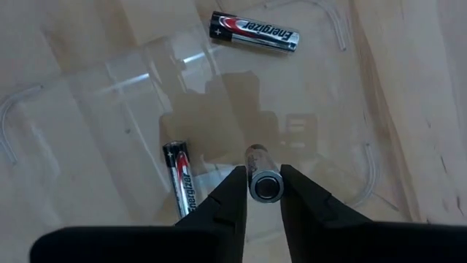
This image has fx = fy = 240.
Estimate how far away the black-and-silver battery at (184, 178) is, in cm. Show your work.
Actual span ≈ 1.2 cm
Edges: (171, 180), (192, 177)
Apparent span = √((192 − 171)² + (180 − 177)²) = 21 px
Distance = focal length × actual span ÷ apparent span = 240 × 1.2 ÷ 21 = 13.7 cm
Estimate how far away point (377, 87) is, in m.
0.149
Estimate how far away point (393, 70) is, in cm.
14.8
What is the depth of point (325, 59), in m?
0.146
